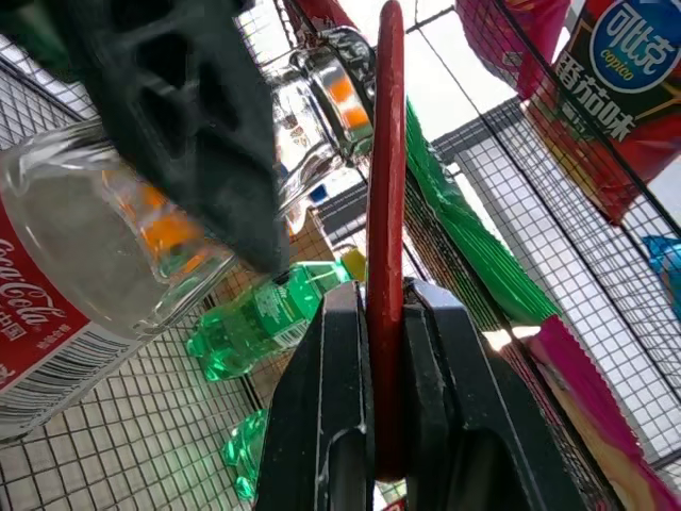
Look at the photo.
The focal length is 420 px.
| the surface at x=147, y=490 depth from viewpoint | 21.6 centimeters |
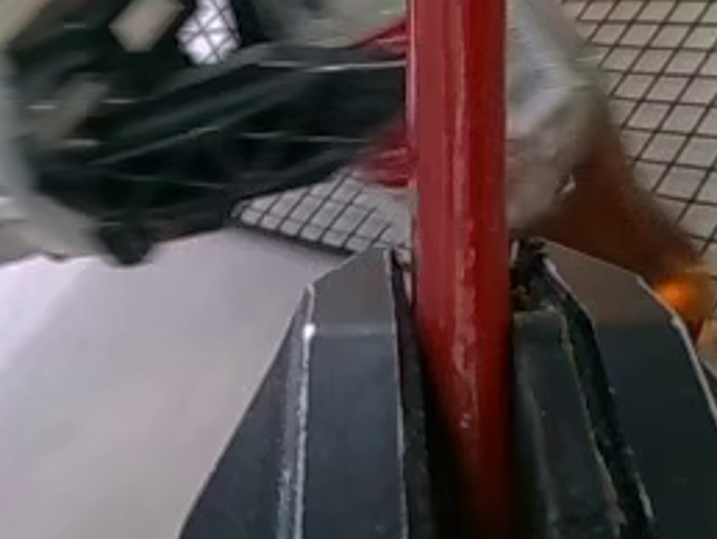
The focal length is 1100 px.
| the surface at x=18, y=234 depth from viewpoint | 26.8 centimeters |
